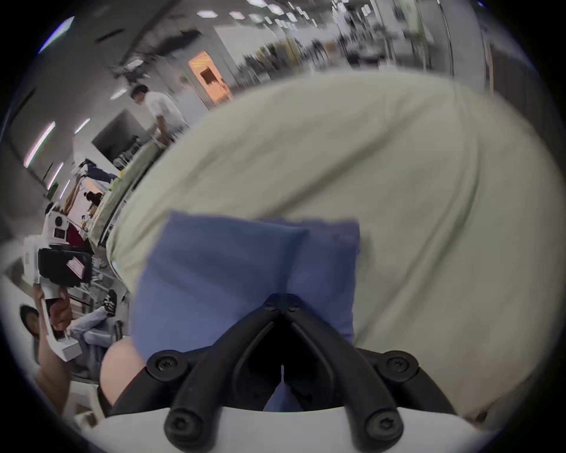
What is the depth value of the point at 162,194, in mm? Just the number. 394
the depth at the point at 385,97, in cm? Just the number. 27.9
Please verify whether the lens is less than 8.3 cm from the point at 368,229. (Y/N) N
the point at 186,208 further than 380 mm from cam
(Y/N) N
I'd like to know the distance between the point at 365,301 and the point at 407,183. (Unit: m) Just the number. 0.137
